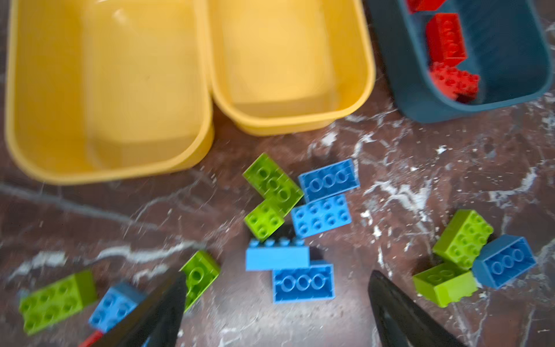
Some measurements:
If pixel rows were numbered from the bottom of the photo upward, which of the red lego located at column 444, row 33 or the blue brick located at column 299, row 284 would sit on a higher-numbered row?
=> The red lego.
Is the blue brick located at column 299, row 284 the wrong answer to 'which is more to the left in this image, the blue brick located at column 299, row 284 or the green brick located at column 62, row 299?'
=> Yes.
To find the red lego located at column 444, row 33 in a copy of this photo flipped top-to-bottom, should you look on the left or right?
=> Right.
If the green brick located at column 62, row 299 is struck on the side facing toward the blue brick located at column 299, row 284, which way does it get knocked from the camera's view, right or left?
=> Left.
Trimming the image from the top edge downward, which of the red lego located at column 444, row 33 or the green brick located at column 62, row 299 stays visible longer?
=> The green brick.
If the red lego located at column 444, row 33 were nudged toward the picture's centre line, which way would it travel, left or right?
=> Left.
